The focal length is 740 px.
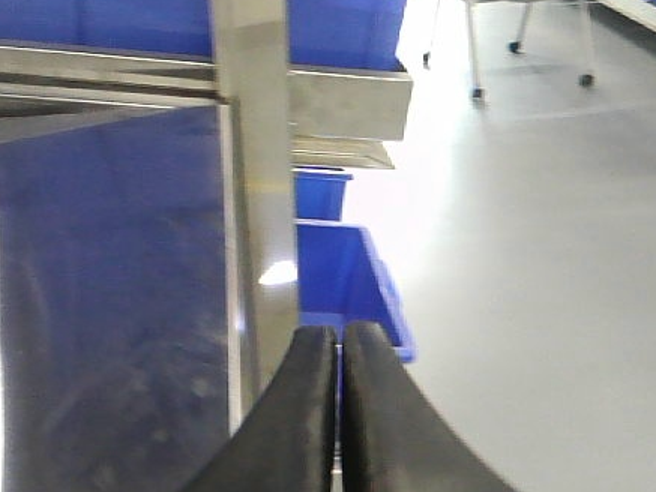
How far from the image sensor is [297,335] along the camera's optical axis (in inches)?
4.38

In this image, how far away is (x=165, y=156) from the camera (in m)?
0.565

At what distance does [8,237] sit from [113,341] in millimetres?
137

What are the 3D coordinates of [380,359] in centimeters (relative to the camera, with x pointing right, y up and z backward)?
(0.7, -1.6, -10.4)

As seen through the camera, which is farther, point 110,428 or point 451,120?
point 451,120

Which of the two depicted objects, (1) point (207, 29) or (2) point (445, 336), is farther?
(2) point (445, 336)

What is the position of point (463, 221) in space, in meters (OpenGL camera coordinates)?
(0.376, 0.070, -2.072)

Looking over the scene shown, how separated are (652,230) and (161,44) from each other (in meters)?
1.653

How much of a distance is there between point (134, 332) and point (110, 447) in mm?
76

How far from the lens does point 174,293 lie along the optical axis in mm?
407

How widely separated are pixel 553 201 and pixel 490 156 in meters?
0.335

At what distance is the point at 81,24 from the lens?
0.706 metres

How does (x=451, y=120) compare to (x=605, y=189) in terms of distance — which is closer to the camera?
(x=605, y=189)

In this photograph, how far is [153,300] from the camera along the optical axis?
1.319 feet

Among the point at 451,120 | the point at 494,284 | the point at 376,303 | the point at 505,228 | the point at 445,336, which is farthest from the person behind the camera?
the point at 451,120

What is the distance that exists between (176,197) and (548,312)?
136.1 cm

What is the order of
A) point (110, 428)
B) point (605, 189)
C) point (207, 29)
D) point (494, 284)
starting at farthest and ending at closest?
point (605, 189), point (494, 284), point (207, 29), point (110, 428)

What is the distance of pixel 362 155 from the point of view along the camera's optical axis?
2.595 ft

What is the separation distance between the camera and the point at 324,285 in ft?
4.243

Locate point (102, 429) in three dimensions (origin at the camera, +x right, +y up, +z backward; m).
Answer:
(-0.094, -0.077, -0.322)

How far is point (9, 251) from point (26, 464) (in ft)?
0.585

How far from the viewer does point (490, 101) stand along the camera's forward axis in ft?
9.204

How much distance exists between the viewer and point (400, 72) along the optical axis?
0.745 m
